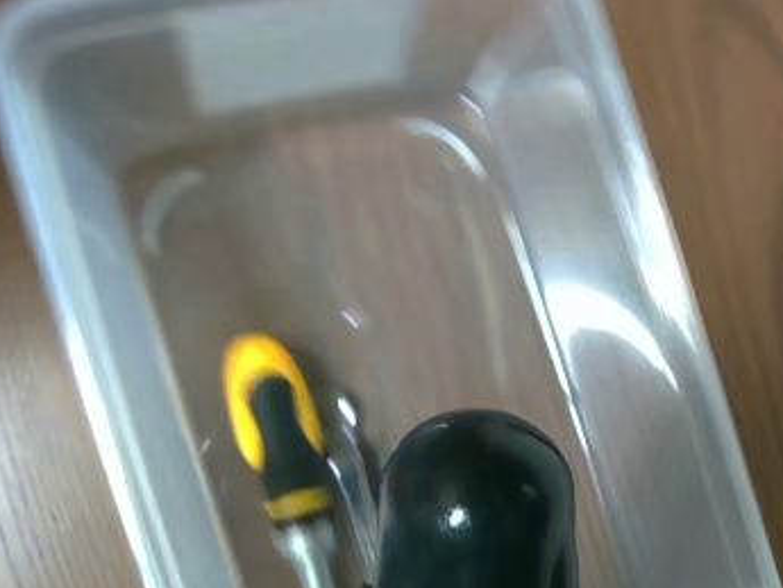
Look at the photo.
1. open gripper how much for the yellow-and-black screwdriver handle at (268, 391)? In centimetres, please. Return JSON.
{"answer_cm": 3.0}
2. How big is the yellow-and-black screwdriver handle at (268, 391) along its longest side? In centimetres, please. Return JSON.
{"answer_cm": 7.3}
3. Out of the yellow-and-black screwdriver handle at (268, 391) and the container at (332, 171), which is closer in? Return JSON.
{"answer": "yellow-and-black screwdriver handle"}
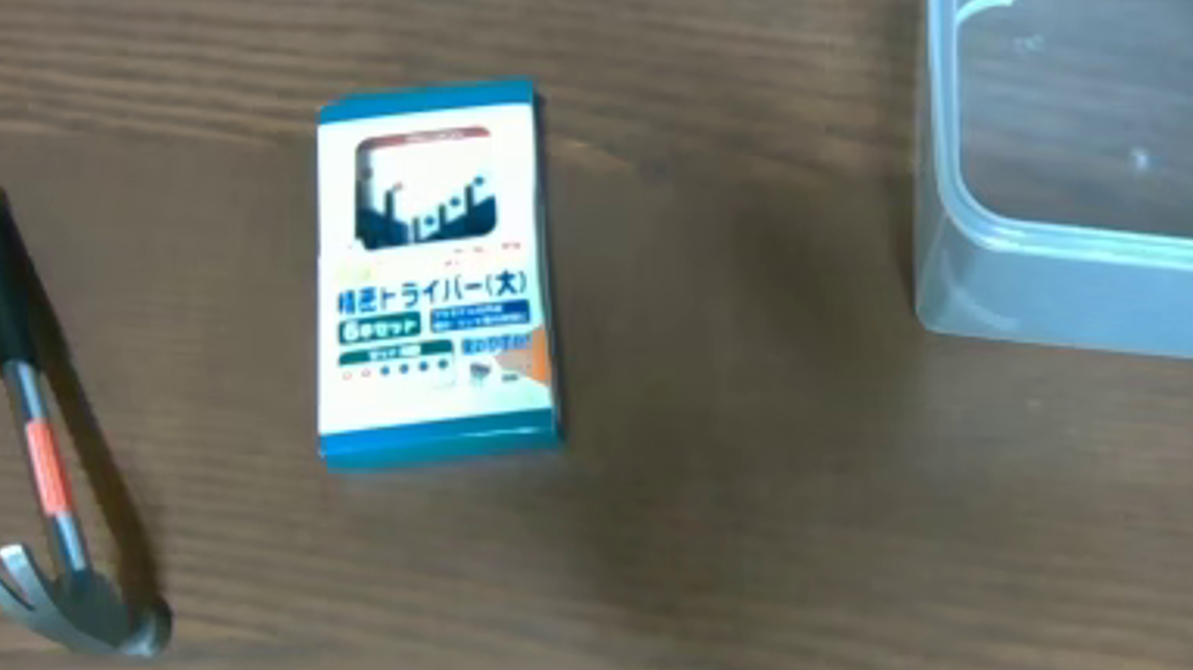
4. open gripper how much for the blue-and-white box at (437, 384)? In centimetres, please. Return JSON.
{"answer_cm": 7.6}
